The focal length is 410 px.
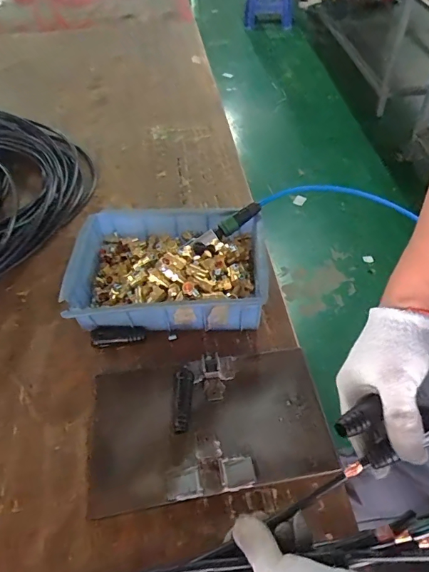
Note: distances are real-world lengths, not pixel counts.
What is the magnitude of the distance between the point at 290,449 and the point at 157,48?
4.661 feet

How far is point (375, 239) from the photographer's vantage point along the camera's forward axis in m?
1.78

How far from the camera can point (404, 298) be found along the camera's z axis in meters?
0.38

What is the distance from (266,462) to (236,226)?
35.8cm

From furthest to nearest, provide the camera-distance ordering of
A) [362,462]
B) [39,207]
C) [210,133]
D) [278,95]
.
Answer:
[278,95] → [210,133] → [39,207] → [362,462]

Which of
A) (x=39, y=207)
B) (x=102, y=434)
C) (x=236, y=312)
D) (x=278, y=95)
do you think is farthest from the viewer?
(x=278, y=95)

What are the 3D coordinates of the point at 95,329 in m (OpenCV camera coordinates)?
(-0.185, 0.067, 0.631)

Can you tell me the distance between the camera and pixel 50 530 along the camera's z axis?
47.0 centimetres

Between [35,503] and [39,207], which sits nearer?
[35,503]

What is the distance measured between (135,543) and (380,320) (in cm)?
36.1

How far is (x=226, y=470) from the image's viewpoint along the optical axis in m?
0.49

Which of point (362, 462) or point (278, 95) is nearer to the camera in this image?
point (362, 462)

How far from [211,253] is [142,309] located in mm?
143

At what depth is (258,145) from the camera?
2466 mm

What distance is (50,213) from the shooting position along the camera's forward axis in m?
0.80

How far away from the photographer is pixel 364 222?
1867 millimetres

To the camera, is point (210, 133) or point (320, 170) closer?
point (210, 133)

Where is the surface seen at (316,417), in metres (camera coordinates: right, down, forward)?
(0.132, 0.170, 0.526)

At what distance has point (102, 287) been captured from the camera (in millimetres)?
659

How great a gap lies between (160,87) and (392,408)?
1.26m

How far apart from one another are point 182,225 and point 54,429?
1.240 feet

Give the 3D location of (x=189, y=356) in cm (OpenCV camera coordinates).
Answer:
(-3.7, 10.4, 60.1)

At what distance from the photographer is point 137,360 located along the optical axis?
598mm
